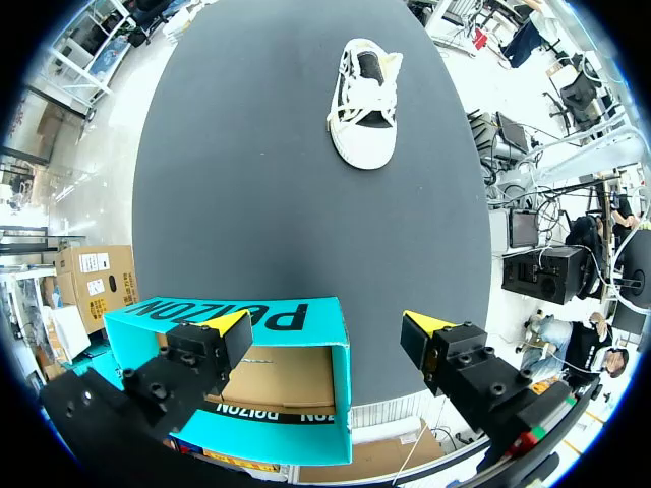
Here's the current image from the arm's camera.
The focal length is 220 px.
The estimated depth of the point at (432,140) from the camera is 31.5 cm.
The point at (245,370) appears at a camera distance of 29.8 cm.
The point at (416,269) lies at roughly 31.8 cm from the camera.
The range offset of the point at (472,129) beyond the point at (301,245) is 61.7 cm.
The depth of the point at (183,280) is 31.0 cm.
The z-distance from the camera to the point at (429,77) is 31.3 cm.
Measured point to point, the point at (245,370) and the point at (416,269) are 33.1 cm apart.
